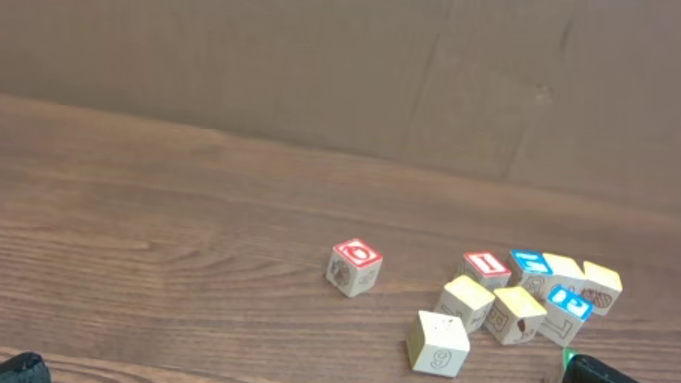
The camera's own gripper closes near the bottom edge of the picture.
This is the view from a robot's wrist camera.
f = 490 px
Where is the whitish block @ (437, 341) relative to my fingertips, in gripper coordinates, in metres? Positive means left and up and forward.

(-0.091, -0.143, 0.174)

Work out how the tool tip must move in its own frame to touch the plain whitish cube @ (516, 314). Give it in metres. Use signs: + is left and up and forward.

(-0.161, -0.153, 0.214)

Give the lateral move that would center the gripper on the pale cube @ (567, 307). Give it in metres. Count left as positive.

-0.209

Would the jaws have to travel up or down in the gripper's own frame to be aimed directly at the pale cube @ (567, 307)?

down

